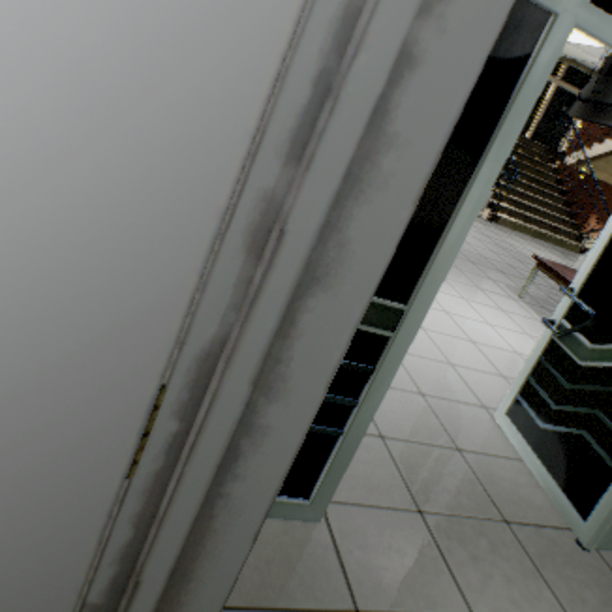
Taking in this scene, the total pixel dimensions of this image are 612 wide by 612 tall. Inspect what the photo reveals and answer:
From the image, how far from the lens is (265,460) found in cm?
102

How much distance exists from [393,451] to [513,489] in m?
0.71

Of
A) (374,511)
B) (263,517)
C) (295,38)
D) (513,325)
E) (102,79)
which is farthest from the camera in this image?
(513,325)

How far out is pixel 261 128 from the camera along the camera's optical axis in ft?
2.48

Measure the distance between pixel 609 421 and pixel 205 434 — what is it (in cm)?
271

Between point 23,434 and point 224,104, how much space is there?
0.53 meters

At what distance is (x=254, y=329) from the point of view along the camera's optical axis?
85 cm

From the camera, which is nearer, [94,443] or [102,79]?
[102,79]

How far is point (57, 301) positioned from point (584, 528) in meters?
3.00

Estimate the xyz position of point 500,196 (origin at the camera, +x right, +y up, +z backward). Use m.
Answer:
(4.02, 2.29, -12.04)

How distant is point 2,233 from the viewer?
2.42 feet

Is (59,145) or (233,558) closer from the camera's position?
(59,145)

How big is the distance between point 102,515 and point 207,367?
0.26 metres

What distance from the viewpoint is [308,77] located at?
730 millimetres

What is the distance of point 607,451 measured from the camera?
9.83 ft

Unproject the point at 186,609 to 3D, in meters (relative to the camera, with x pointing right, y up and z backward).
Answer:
(-0.21, -0.54, -1.14)

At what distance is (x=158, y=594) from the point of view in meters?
1.06

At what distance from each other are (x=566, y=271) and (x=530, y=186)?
6785 millimetres

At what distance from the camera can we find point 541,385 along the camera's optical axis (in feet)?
11.6

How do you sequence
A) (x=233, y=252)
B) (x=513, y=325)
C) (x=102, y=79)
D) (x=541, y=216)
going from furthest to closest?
1. (x=541, y=216)
2. (x=513, y=325)
3. (x=233, y=252)
4. (x=102, y=79)

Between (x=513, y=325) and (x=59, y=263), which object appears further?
(x=513, y=325)

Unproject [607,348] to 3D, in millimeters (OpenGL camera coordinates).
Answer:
(1594, -214, -3127)

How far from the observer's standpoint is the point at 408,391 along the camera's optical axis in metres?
3.74
